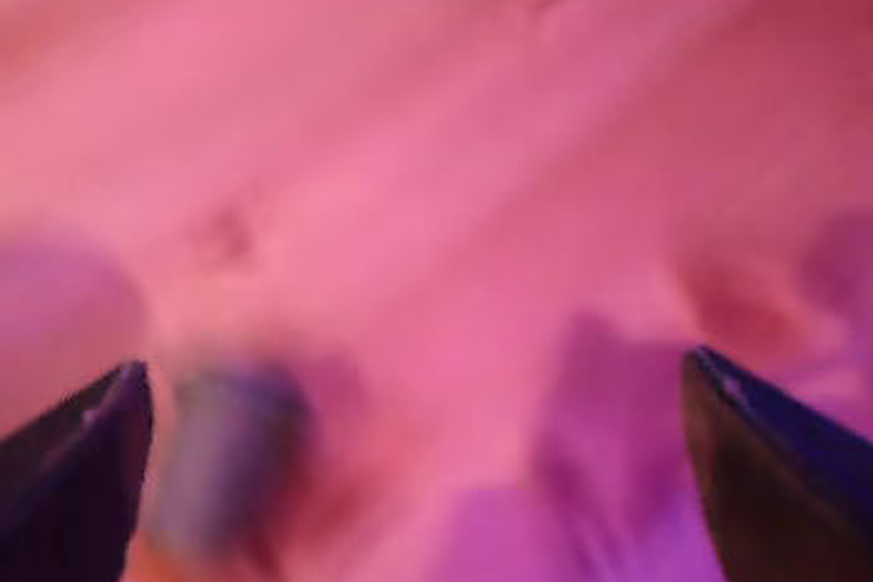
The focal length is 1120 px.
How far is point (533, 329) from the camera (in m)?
0.290
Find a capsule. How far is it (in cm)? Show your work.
Position in the image: (230, 458)
Endpoints: (193, 560), (256, 366)
Size in the image = sqrt((256 - 193)^2 + (560 - 366)^2) = 204 px
Physical size: about 4.9 cm
Distance = focal length * physical size / size in the image = 1120 * 4.9 / 204 = 26.9 cm
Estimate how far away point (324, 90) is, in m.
0.352
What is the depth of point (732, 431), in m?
0.108
